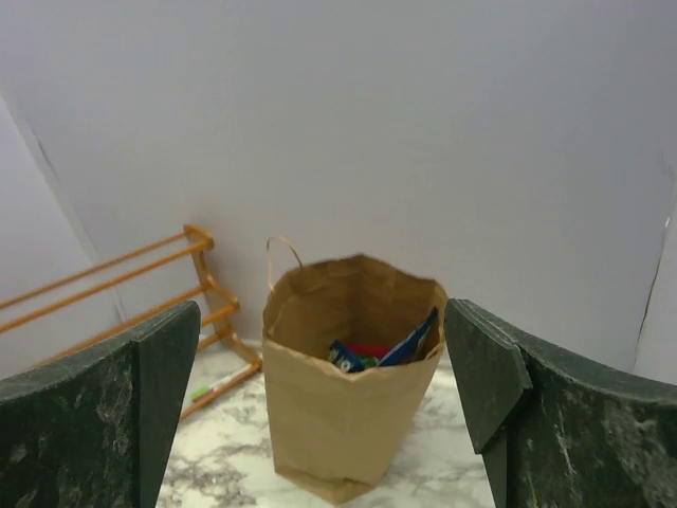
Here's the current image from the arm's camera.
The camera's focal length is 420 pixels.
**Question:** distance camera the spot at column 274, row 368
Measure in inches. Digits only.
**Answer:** 20.3

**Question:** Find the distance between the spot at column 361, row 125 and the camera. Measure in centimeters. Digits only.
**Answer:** 68.1

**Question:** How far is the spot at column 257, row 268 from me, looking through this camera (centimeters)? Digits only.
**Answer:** 88.5

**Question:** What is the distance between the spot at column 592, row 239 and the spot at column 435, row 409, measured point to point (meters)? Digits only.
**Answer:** 0.396

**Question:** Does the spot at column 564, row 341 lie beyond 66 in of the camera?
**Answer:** nope

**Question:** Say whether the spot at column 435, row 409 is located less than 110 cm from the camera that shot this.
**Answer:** yep

